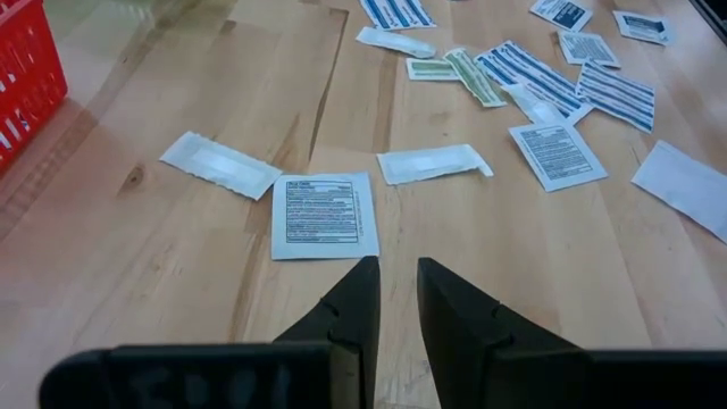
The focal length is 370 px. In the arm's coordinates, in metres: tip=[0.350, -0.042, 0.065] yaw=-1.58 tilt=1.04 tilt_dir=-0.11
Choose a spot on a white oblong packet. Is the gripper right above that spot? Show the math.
White oblong packet: at (410, 166)
Spot straight below the gripper: (370, 339)
Gap right in the image ≈ 0.023 m
Gap up in the image ≈ 0.097 m
Image right, in the arm's axes = (cos(yaw), sin(yaw)) = (cos(-1.58), sin(-1.58)) = (-0.009, -1.000)
Image up, in the arm's axes = (-sin(yaw), cos(yaw)) = (1.000, -0.009)
Move = gap right * image right + gap up * image up = 0.023 * (-0.009, -1.000) + 0.097 * (1.000, -0.009) = (0.097, -0.024) m
New position = tip + move = (0.350, -0.042) + (0.097, -0.024) = (0.447, -0.066) m
Distance to move = sqrt(0.097^2 + (-0.024)^2) = 0.100 m
Lined up (within 0.02 m)? 0.100 >= 0.02, so no
